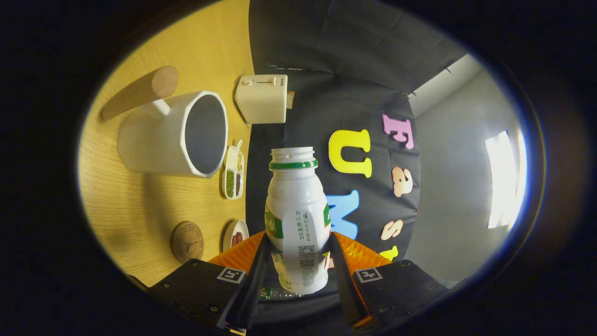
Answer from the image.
Straight-line distance, point [418, 248] to the white bottle located at [297, 219] (centimeters)? Return JSON.
=> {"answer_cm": 198.5}
